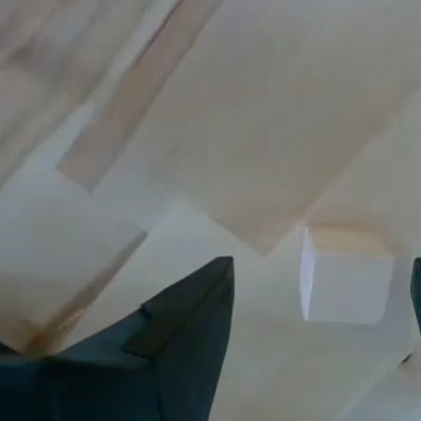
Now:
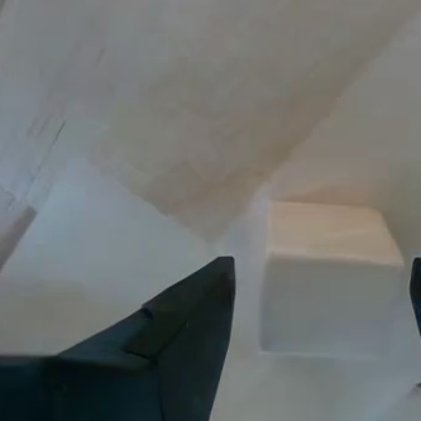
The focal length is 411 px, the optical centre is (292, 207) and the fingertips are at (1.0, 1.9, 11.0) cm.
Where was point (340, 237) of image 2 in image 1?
[357, 245]
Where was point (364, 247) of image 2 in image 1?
[369, 252]
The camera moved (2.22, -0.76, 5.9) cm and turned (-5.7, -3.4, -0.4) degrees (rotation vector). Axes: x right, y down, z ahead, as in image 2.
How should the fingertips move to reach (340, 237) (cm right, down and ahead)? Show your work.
Same point in image 1: (357, 245)
Lens distortion: small
Without the rotation = (357, 245) rotated by (5.7, 3.4, 0.4) degrees = (382, 205)
Shift in x = 382 - 340 = 42 px
Pixels from centre = 382 - 292 = 90 px
Depth = (focal length * move right - pixels from centre * move ahead) / shift = (411 * 2.22 - 90 * 5.9) / 42 = (912.42 - 531) / 42 = 381.42 / 42 = 9.1 cm
Right of the camera = (x - centre x) * depth / focal length = (340 - 292) * 9.1 / 411 = 1.1 cm
Down from the camera = (y - centre y) * depth / focal length = (237 - 207) * 9.1 / 411 = 0.7 cm
Offset = (right, down, depth) - fingertips = (1.1, 0.7, 9.1) - (1.0, 1.9, 11.0) = (0.1, -1.2, -1.9) cm
Is that point where the fingertips would close? no
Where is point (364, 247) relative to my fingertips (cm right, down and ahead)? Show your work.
Same point in image 1: (369, 252)
Lens distortion: small
Without the rotation = (369, 252) rotated by (5.7, 3.4, 0.4) degrees = (394, 212)
Shift in y = 212 - 247 = -35 px
Pixels from centre = 212 - 207 = 5 px
Depth = (focal length * move down - pixels from centre * move ahead) / shift = (411 * (-0.76) - 5 * 5.9) / (-35) = (-312.36 - 29.5) / (-35) = -341.86 / (-35) = 9.8 cm
Right of the camera = (x - centre x) * depth / focal length = (364 - 292) * 9.8 / 411 = 1.7 cm
Down from the camera = (y - centre y) * depth / focal length = (247 - 207) * 9.8 / 411 = 1.0 cm
Offset = (right, down, depth) - fingertips = (1.7, 1.0, 9.8) - (1.0, 1.9, 11.0) = (0.7, -0.9, -1.2) cm
Is that point where the fingertips would close? maybe
